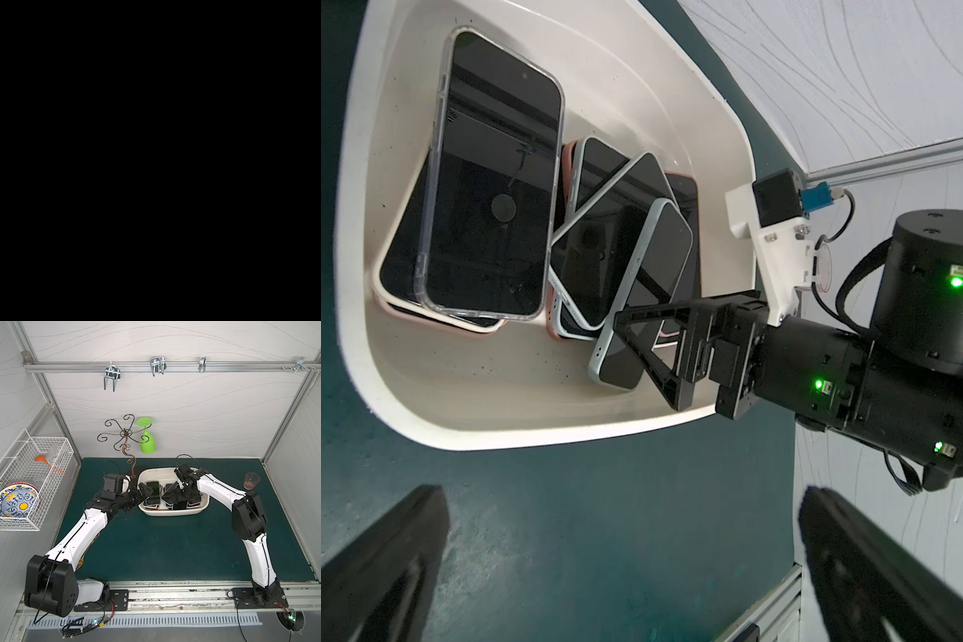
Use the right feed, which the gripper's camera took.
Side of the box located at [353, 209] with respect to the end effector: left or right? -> Left.
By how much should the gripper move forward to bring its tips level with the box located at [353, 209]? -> 8 centimeters.
